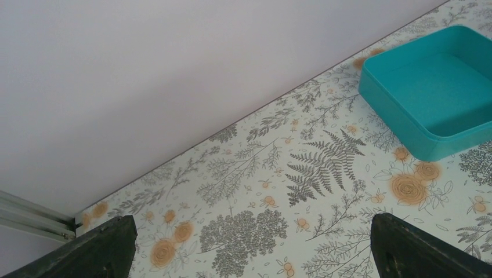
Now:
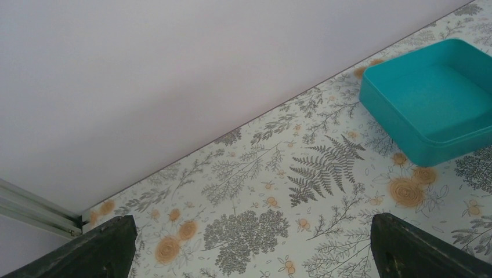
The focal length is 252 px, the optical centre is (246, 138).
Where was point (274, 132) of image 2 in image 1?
[270, 127]
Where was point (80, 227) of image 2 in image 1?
[73, 230]
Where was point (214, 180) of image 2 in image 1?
[209, 179]
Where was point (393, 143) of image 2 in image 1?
[394, 138]
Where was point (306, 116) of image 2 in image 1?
[304, 110]
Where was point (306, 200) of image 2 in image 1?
[305, 199]
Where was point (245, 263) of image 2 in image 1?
[242, 266]
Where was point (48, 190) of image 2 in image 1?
[37, 194]
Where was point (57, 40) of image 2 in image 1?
[32, 37]
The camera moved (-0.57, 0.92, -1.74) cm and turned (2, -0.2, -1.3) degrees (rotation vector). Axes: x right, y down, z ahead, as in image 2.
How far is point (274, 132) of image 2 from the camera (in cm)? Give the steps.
In image 1: (270, 127)
Lens distortion: small
Corrected for the turn = (270, 127) rotated by (-2, 0.2, 1.3) degrees = (271, 136)
Parallax in y = 136 - 132 = 4 px, too small to triangulate
Depth ≈ 47.5 cm
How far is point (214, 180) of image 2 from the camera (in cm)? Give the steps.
In image 1: (209, 179)
Lens distortion: small
Corrected for the turn = (209, 179) rotated by (-2, 0.2, 1.3) degrees = (209, 187)
Parallax in y = 187 - 180 = 7 px, too small to triangulate
Depth ≈ 44.1 cm
